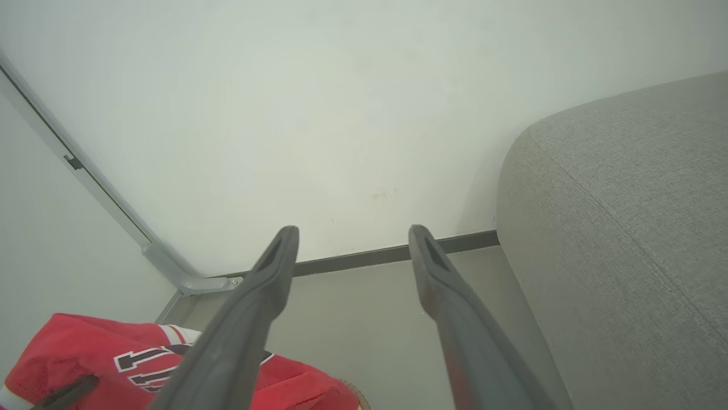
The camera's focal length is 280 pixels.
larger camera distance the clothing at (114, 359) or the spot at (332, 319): The spot at (332, 319)
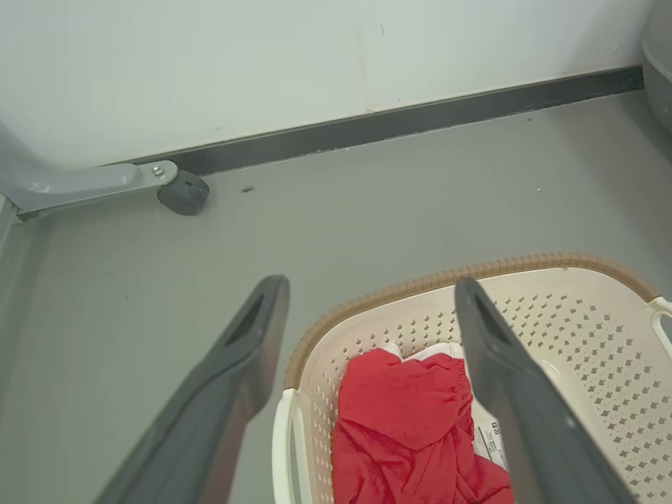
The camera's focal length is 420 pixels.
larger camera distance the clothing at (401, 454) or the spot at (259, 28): The spot at (259, 28)
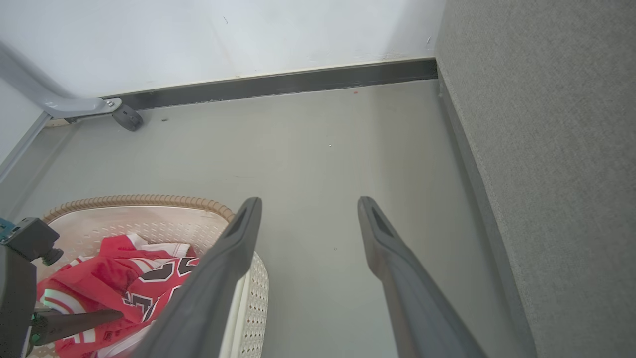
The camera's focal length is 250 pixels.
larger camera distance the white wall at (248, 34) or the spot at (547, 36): The white wall at (248, 34)
